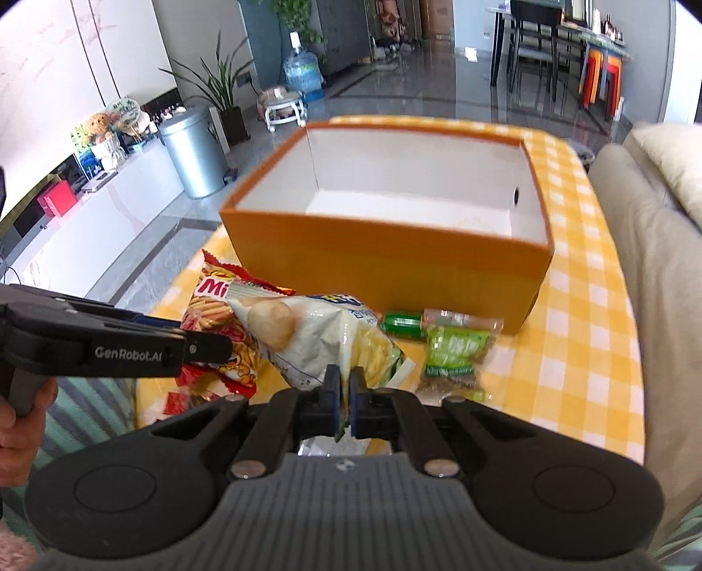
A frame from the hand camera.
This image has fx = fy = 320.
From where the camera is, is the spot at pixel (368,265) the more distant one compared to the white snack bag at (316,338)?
Yes

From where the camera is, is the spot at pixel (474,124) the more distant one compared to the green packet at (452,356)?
Yes

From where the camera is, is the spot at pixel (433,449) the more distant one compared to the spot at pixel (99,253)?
No

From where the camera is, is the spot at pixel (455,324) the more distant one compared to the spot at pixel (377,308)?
No

